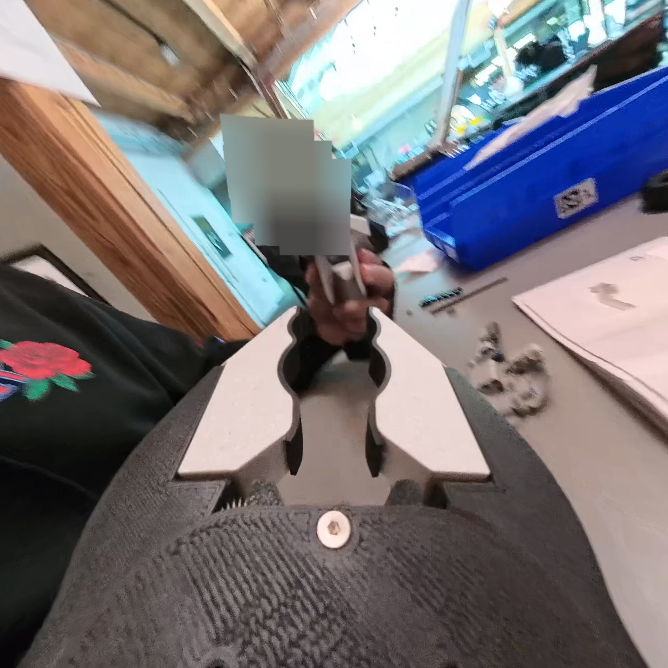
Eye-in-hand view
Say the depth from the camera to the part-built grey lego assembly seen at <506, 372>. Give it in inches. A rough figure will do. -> 8 inches
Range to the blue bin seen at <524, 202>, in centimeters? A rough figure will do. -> 34 centimeters
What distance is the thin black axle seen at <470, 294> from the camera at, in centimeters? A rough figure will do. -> 35 centimeters
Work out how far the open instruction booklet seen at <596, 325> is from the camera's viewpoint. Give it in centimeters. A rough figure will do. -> 21 centimeters
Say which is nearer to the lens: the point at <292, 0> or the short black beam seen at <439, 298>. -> the short black beam seen at <439, 298>
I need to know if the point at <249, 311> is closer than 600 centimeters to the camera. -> yes
